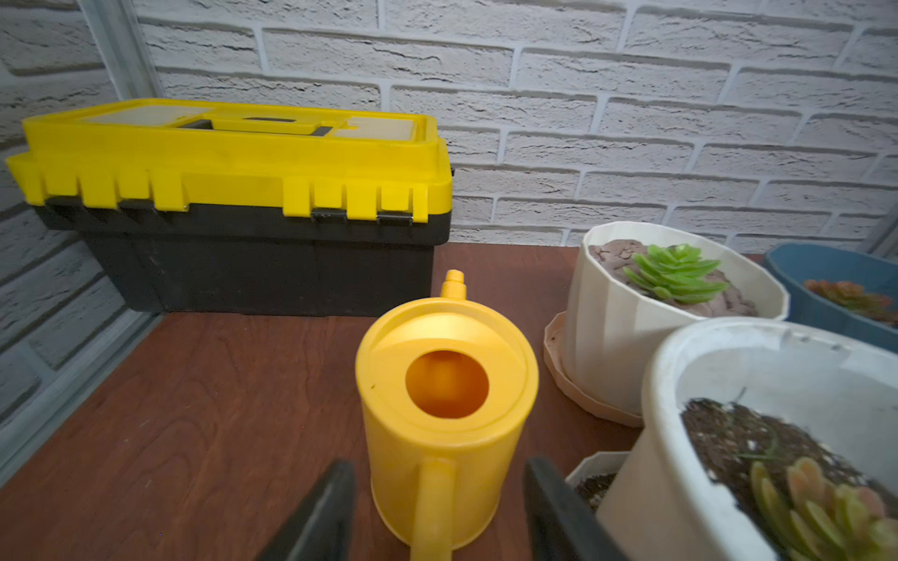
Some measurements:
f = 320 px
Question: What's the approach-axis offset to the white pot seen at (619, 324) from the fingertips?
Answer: Estimated 12 cm.

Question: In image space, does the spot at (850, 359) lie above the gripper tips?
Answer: Yes.

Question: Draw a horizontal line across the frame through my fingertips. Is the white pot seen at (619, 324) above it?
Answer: Yes.

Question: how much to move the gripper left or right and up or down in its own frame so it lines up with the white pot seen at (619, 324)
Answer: Go 12 cm to the right and 3 cm down.

